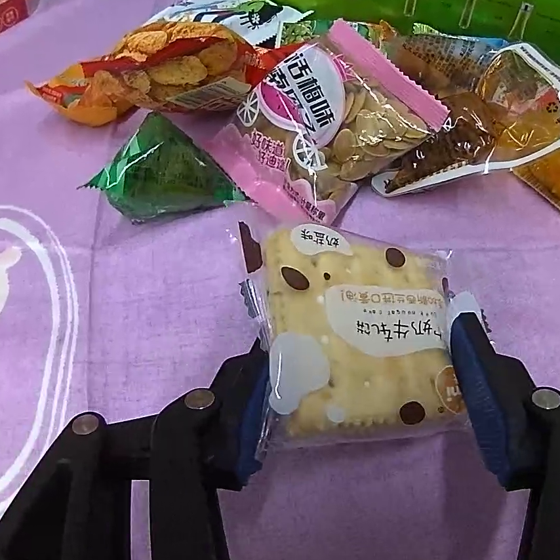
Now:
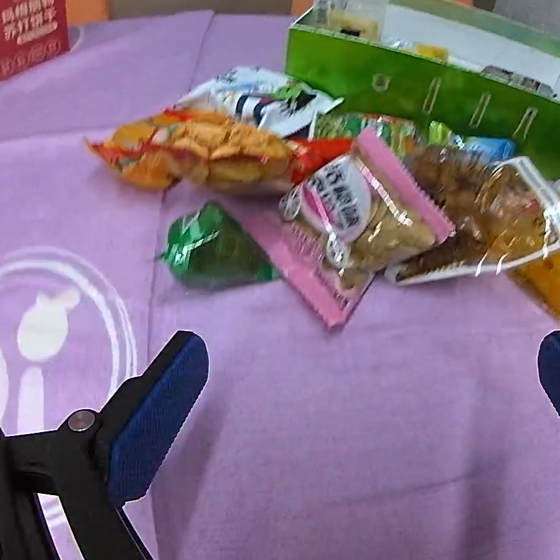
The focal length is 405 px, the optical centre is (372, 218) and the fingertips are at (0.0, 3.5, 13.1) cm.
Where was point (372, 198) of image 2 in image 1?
[346, 90]
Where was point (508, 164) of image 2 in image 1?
[508, 50]
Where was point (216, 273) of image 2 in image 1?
[164, 197]
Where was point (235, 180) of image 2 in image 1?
[179, 85]
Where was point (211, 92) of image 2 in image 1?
[165, 17]
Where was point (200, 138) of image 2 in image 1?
[141, 47]
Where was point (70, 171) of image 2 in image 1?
[20, 125]
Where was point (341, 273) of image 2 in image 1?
[314, 180]
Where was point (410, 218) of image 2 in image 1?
[395, 109]
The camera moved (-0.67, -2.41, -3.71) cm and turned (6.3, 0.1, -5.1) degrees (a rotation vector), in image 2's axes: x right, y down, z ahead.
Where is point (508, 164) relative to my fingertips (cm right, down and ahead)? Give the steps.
Same point in image 1: (508, 50)
Lens distortion: too large to triangulate
Depth ≈ 21.8 cm
Right of the camera ≈ 7.7 cm
Down from the camera ≈ -3.0 cm
From the fingertips = (right, down, depth) − fingertips = (7.7, -3.0, 21.8) − (0.0, 3.5, 13.1) = (7.7, -6.5, 8.7) cm
Between the fingers? no
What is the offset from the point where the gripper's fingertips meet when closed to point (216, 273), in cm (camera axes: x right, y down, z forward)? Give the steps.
Same point in image 1: (164, 197)
Lens distortion: too large to triangulate
Depth ≈ 16.9 cm
Right of the camera ≈ -6.9 cm
Down from the camera ≈ 2.4 cm
From the fingertips = (right, down, depth) − fingertips = (-6.9, 2.4, 16.9) − (0.0, 3.5, 13.1) = (-6.9, -1.1, 3.8) cm
Between the fingers? no
